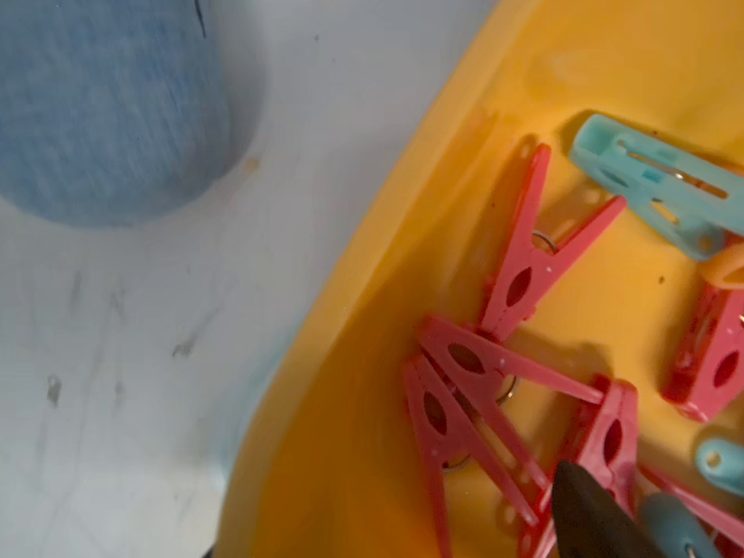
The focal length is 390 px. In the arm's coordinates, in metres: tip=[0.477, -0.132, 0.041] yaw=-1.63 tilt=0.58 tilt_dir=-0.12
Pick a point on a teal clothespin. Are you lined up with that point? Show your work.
Teal clothespin: pixel (687, 196)
Spot straight below the gripper: (425, 448)
Error right in the image ≈ 0.077 m
Error up in the image ≈ 0.067 m
Image right, in the arm's axes = (cos(yaw), sin(yaw)) = (cos(-1.63), sin(-1.63)) = (-0.059, -0.998)
Image up, in the arm's axes = (-sin(yaw), cos(yaw)) = (0.998, -0.059)
Move = error right × image right + error up × image up = 0.077 × (-0.059, -0.998) + 0.067 × (0.998, -0.059) = (0.062, -0.081) m
New position = tip + move = (0.477, -0.132) + (0.062, -0.081) = (0.539, -0.213) m
Length of the move = √(0.062² + (-0.081)²) = 0.102 m
Lined up (within 0.02 m)? 0.102 ≥ 0.02, so no
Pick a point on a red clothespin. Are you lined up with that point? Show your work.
Red clothespin: pixel (729, 347)
Spot straight below the gripper: (425, 448)
Error right in the image ≈ 0.093 m
Error up in the image ≈ 0.026 m
Image right, in the arm's axes = (cos(yaw), sin(yaw)) = (cos(-1.63), sin(-1.63)) = (-0.059, -0.998)
Image up, in the arm's axes = (-sin(yaw), cos(yaw)) = (0.998, -0.059)
Move = error right × image right + error up × image up = 0.093 × (-0.059, -0.998) + 0.026 × (0.998, -0.059) = (0.020, -0.094) m
New position = tip + move = (0.477, -0.132) + (0.020, -0.094) = (0.497, -0.226) m
Length of the move = √(0.020² + (-0.094)²) = 0.096 m
Lined up (within 0.02 m)? 0.096 ≥ 0.02, so no
